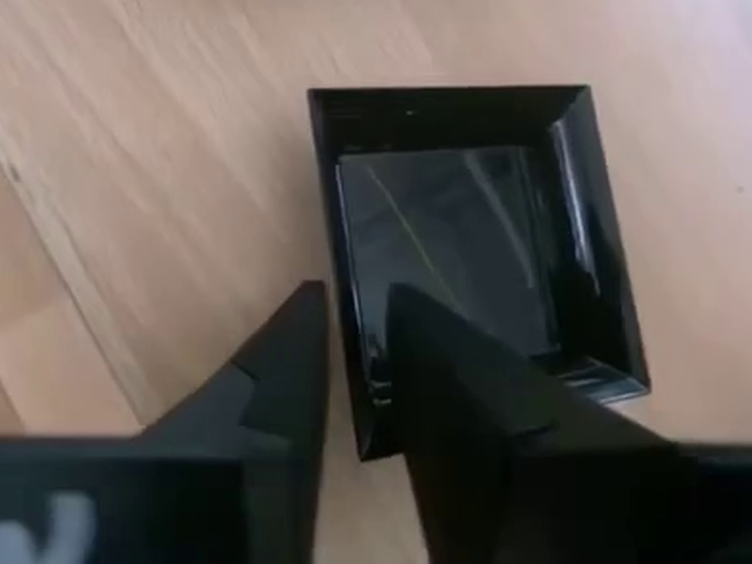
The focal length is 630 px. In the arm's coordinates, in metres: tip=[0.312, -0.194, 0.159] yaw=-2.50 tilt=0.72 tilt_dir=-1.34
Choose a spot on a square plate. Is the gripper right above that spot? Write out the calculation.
Square plate: at (472, 238)
Where the gripper would land: (357, 323)
Error right in the image ≈ 0.025 m
Error up in the image ≈ 0.017 m
Image right, in the arm's axes = (cos(yaw), sin(yaw)) = (cos(-2.50), sin(-2.50)) = (-0.801, -0.598)
Image up, in the arm's axes = (-sin(yaw), cos(yaw)) = (0.598, -0.801)
Move = error right × image right + error up × image up = 0.025 × (-0.801, -0.598) + 0.017 × (0.598, -0.801) = (-0.010, -0.029) m
Goal = tip + move = (0.312, -0.194) + (-0.010, -0.029) = (0.302, -0.223) m
Distance to move = √((-0.010)² + (-0.029)²) = 0.031 m
Lined up (within 0.02 m)? 0.031 ≥ 0.02, so no
